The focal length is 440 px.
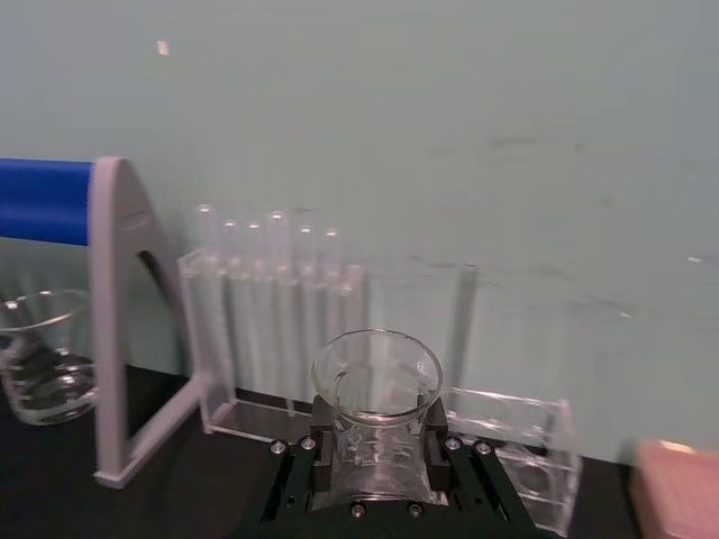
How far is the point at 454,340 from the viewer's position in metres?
0.41

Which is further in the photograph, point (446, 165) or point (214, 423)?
point (214, 423)

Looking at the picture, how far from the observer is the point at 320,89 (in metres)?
0.36

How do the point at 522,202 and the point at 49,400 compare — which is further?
the point at 49,400

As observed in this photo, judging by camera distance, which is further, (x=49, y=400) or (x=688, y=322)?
(x=49, y=400)

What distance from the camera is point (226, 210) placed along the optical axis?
43.7 cm

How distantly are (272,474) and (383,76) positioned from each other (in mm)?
308

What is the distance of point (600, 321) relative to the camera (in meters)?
0.37

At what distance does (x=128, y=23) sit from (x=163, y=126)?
9.1 centimetres

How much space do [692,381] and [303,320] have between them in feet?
1.13

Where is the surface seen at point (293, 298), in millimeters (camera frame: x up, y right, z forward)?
(-28, -62, 435)

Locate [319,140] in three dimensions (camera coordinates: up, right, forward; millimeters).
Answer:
(111, -32, 381)

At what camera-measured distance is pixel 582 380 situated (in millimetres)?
390

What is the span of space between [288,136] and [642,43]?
10.62 inches

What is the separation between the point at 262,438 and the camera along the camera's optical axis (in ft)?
1.43

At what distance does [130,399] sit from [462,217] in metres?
0.41

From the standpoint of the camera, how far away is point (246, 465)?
1.334 feet

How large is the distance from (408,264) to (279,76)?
0.20 m

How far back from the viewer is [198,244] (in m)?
0.46

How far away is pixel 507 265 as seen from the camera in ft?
1.22

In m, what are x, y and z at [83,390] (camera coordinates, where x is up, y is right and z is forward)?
(-0.131, -0.296, 0.475)
